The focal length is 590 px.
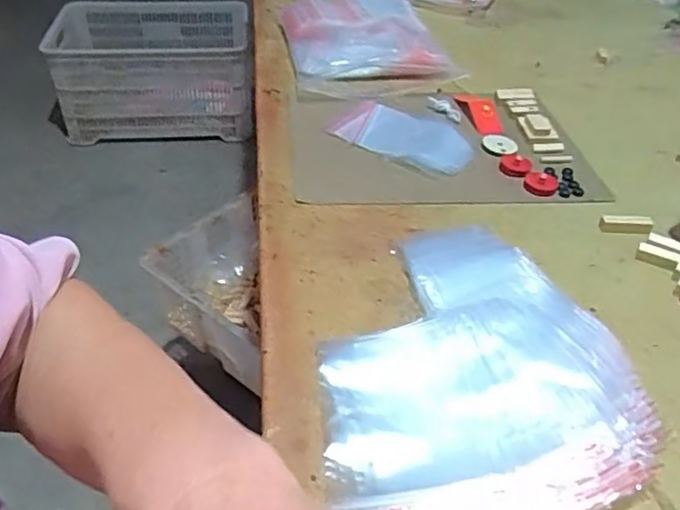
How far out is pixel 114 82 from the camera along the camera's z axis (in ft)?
6.04

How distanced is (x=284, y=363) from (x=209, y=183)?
1.53 meters

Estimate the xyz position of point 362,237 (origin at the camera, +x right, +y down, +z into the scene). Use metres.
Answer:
(0.018, -0.014, 0.481)

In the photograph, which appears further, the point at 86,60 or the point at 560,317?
the point at 86,60

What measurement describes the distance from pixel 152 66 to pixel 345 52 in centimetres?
132.5

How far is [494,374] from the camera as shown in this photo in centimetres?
36.6

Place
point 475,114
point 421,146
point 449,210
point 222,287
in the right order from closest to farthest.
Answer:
point 449,210 < point 421,146 < point 475,114 < point 222,287

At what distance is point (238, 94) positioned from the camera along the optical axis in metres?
1.87

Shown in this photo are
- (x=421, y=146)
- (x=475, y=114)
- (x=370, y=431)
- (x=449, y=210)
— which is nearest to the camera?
(x=370, y=431)

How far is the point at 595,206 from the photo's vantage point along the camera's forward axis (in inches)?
20.78

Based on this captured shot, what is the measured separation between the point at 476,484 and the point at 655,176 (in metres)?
0.45

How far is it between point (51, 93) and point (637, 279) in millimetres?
1824

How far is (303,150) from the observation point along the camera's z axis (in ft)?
1.95

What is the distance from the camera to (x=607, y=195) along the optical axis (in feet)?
1.76

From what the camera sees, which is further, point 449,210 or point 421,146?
point 421,146

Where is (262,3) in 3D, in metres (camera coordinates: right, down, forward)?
(-0.112, -0.364, 0.846)

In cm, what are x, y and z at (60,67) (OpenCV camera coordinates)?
(-82.9, -55.7, 171.7)

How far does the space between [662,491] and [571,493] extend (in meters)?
0.06

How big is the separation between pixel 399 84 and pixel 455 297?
1.211ft

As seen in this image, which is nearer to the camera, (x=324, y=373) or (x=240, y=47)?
(x=324, y=373)

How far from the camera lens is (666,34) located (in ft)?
2.95

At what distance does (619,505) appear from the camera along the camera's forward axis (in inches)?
12.65

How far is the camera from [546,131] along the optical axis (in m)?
0.61
